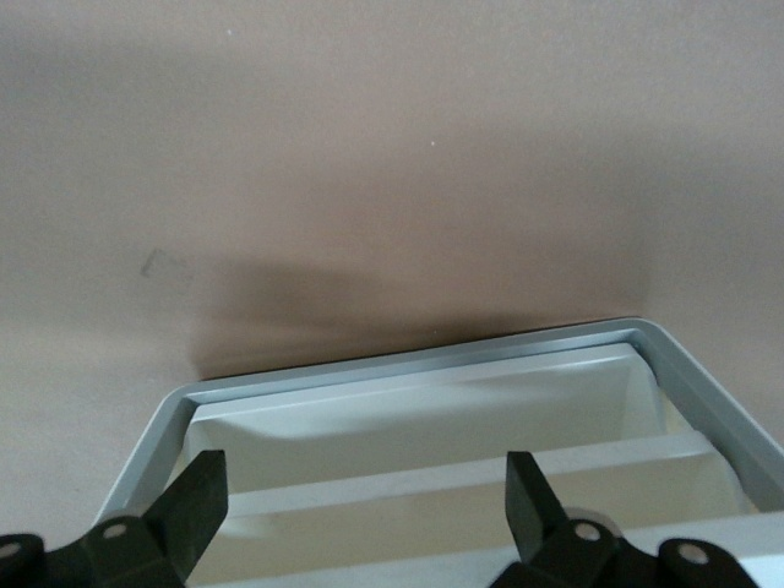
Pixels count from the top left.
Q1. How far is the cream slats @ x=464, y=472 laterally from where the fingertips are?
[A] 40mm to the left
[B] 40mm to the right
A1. [B]

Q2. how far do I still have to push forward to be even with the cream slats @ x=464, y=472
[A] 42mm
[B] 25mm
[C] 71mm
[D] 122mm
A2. [A]

